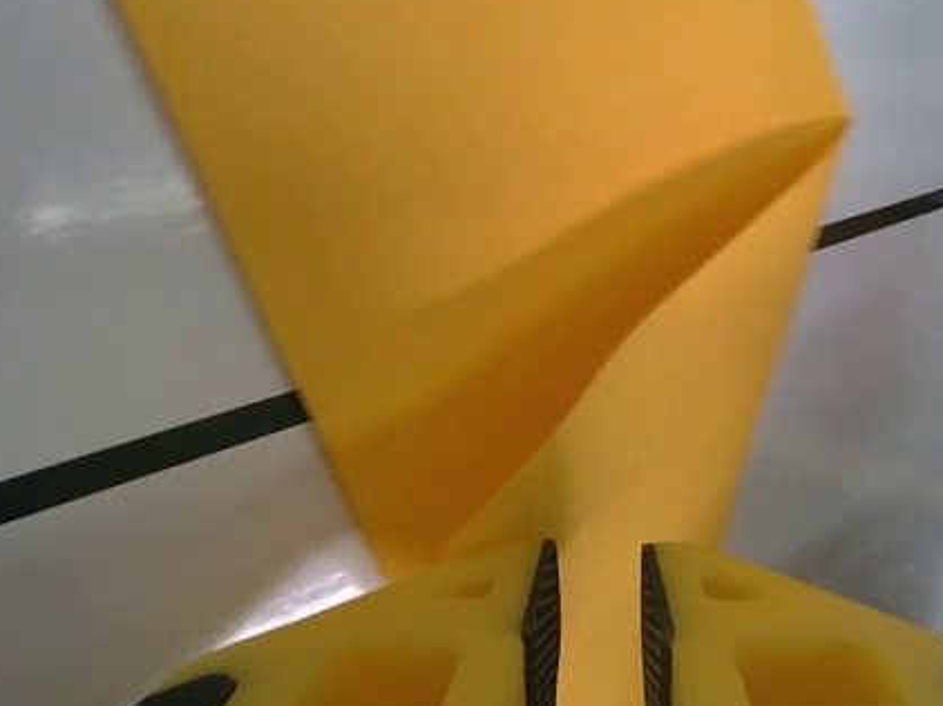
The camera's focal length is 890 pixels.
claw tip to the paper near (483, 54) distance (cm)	6
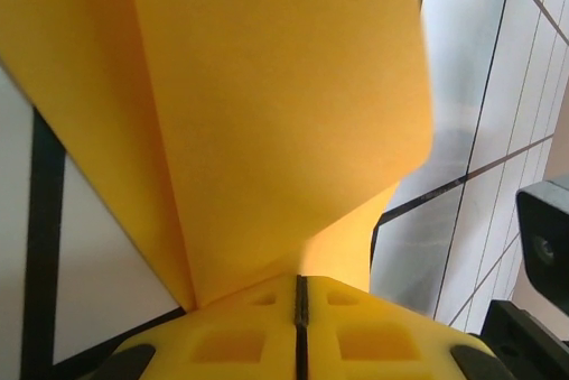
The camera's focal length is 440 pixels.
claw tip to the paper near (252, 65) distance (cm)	5
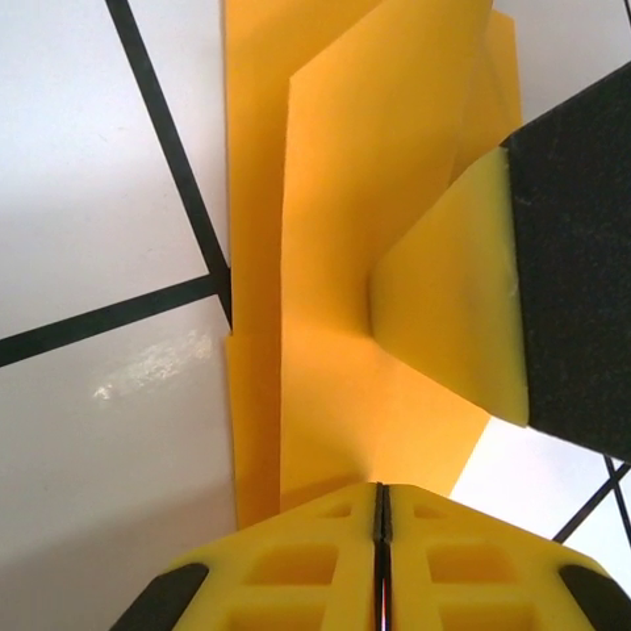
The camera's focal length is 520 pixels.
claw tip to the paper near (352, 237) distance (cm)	5
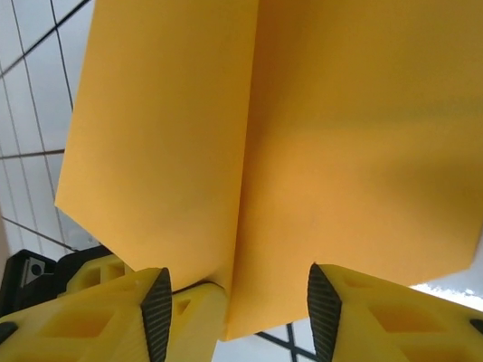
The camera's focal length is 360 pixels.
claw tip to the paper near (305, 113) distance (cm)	7
